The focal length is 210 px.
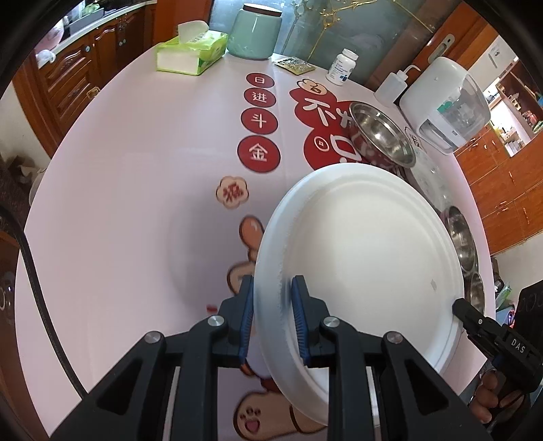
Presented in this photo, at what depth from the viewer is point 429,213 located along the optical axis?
0.566 feet

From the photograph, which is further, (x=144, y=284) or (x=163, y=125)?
(x=163, y=125)

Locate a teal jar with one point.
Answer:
(255,30)

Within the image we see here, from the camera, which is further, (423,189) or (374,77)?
(374,77)

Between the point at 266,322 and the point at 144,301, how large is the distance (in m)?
0.12

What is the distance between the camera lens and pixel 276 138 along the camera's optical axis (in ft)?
0.89

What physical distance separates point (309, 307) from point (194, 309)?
0.12 m

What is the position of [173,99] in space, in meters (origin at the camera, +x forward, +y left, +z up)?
(0.250, 0.149, 0.202)

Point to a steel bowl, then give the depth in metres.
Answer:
[379,139], 0.343 metres

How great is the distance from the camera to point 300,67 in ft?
1.28

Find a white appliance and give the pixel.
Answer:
[445, 101]

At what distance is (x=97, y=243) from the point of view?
0.514 ft

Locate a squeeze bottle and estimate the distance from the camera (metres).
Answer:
(393, 84), 0.400 metres

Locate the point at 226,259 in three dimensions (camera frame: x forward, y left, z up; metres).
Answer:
(0.193, 0.041, -0.028)

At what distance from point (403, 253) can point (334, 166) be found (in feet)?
0.35

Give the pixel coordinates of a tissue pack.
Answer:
[191,47]

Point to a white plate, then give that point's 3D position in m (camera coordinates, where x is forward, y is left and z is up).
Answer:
(367, 257), at (0.161, -0.081, -0.023)

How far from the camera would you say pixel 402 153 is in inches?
12.53

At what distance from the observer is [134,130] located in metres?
0.21

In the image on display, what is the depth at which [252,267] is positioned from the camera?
0.650 feet

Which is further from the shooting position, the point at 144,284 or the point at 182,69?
the point at 182,69

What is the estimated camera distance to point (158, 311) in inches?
6.18

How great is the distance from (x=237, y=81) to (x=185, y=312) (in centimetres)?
37.2
